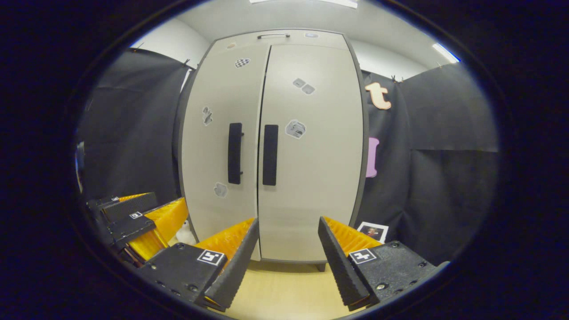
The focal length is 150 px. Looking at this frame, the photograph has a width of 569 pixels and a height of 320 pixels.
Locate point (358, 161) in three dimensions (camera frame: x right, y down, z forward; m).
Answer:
(0.163, -0.005, 0.292)

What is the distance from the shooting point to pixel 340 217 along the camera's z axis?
31.4cm

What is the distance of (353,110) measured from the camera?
0.914ft

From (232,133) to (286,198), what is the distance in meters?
0.205

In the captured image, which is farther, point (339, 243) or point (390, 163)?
point (390, 163)

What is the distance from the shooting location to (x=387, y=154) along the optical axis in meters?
0.747

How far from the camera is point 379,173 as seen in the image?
2.550 ft

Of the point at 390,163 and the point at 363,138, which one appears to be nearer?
the point at 363,138

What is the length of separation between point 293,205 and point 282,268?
0.377 meters

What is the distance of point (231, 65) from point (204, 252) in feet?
1.437

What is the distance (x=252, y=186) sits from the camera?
1.035ft

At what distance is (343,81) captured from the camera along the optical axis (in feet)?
0.882

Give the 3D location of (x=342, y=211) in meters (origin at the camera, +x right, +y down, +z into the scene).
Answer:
(0.140, 0.135, 0.311)

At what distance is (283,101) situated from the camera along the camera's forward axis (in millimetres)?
285

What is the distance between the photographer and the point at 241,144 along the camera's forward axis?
0.303 m

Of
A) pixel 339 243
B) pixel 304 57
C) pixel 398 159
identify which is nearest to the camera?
pixel 339 243

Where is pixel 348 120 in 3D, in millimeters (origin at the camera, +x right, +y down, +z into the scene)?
(139, -108, 283)

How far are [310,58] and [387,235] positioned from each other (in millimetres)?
1354

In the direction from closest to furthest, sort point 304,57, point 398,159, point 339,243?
point 339,243 → point 304,57 → point 398,159

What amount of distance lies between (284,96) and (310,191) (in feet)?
0.809

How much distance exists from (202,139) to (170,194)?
2.317 feet

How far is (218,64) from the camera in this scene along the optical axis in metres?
0.279

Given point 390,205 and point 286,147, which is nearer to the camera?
point 286,147
